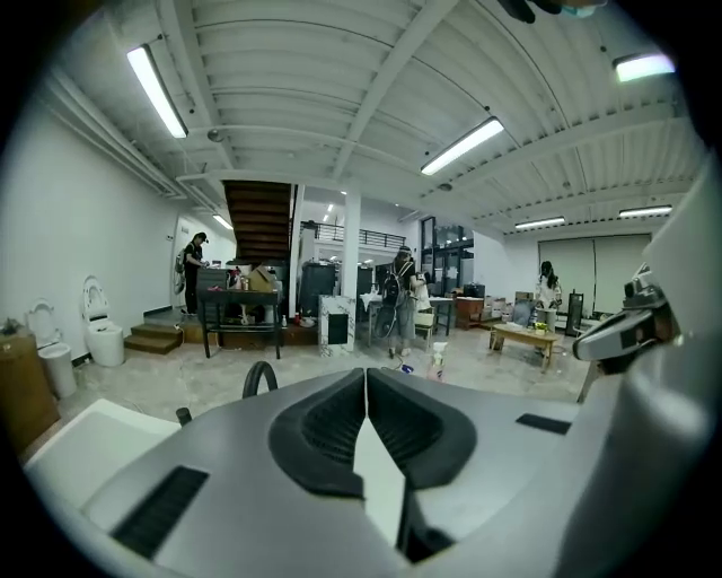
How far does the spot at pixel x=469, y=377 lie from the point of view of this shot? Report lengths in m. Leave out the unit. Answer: 1.639
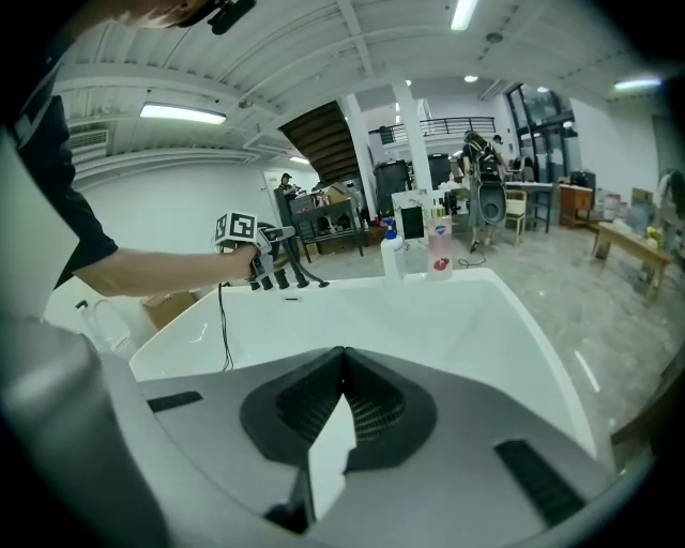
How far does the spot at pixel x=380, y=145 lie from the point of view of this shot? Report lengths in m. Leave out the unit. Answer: 2.967
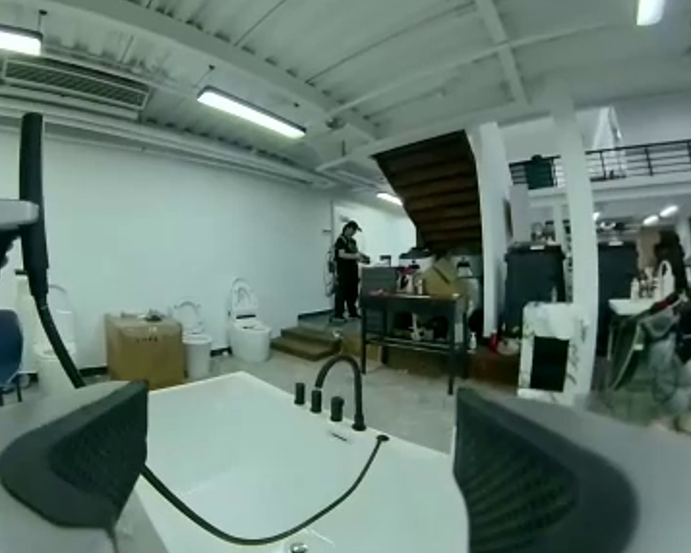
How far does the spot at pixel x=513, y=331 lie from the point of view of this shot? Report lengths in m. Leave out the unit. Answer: 2.776
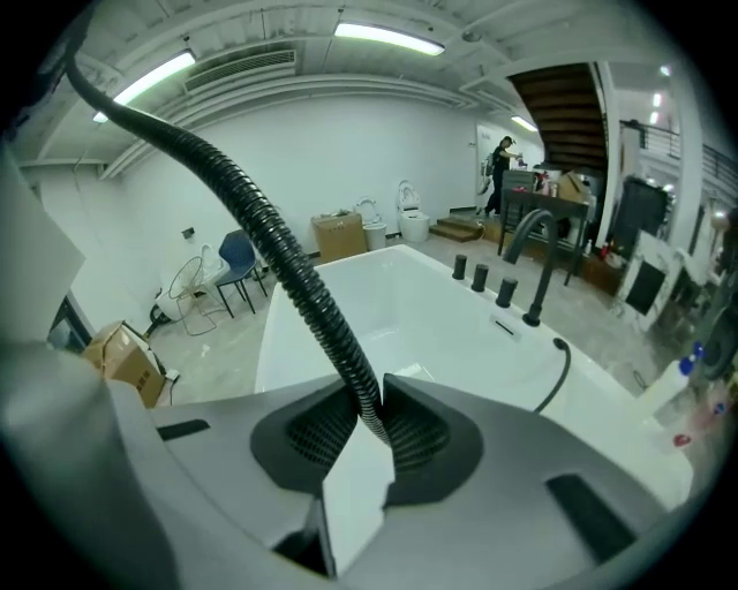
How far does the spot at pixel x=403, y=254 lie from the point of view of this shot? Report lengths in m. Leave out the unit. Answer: 0.902
